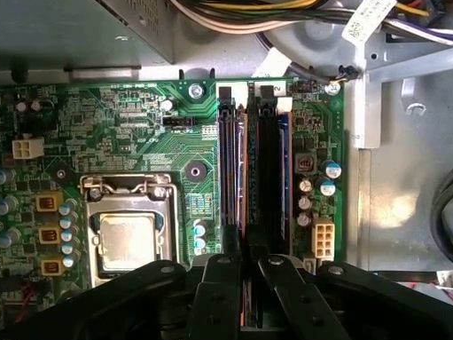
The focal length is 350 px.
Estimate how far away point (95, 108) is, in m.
0.190
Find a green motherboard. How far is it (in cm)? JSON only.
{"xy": [65, 185], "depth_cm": 19.5}
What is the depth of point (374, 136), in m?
0.193
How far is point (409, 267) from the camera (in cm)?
21.1
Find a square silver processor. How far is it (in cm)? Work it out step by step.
Pixel: (128, 238)
Endpoints: (100, 241), (155, 241)
Span in the image = 155 - 100 = 55 px
True span ~ 3.0 cm
Distance from the camera = focal length * true span / span in the image = 350 * 3.0 / 55 = 19.1 cm
